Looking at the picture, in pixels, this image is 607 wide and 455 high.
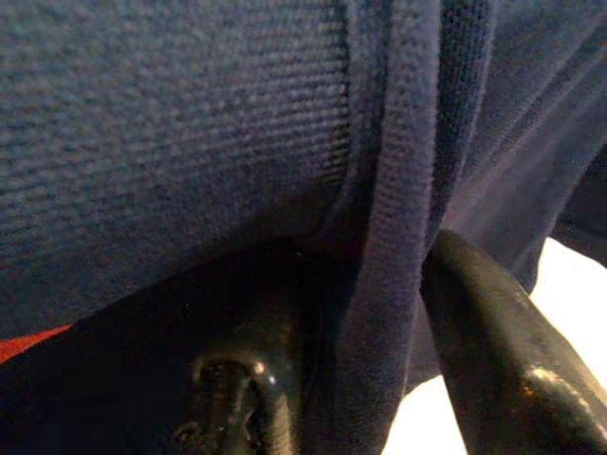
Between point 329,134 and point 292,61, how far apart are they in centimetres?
1.1

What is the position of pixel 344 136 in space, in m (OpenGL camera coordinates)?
(0.006, 0.013, -0.057)

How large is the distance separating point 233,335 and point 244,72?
3.9 cm

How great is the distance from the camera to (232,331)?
0.061 metres

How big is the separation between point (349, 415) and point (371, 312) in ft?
0.101

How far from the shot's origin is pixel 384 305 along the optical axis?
0.063 metres

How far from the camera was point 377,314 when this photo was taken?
0.065 m

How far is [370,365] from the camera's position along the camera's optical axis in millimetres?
72

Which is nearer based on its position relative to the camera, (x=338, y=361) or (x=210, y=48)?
(x=210, y=48)

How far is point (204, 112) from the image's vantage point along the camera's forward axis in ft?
0.169

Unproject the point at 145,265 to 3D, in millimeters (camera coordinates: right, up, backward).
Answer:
(-25, -7, -61)

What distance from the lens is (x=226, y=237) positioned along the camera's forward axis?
6.3cm

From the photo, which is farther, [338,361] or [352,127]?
[338,361]

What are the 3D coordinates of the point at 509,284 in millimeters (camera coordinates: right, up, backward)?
(36, -11, -67)

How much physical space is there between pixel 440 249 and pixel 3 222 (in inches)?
2.93

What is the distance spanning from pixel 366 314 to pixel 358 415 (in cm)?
2.9

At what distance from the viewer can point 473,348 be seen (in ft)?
0.210

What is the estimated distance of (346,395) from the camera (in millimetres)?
80

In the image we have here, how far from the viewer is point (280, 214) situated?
0.207 feet
